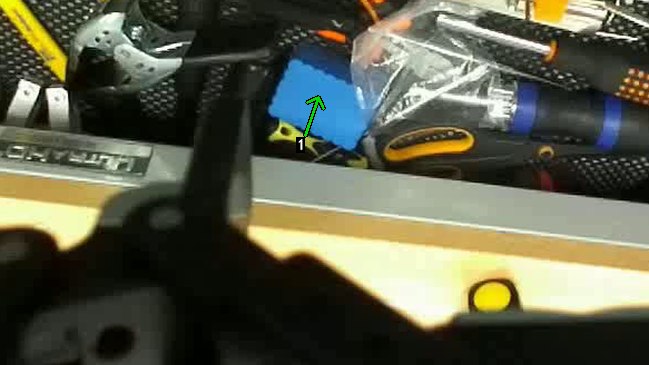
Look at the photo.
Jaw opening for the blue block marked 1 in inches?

approx. 2.4 inches

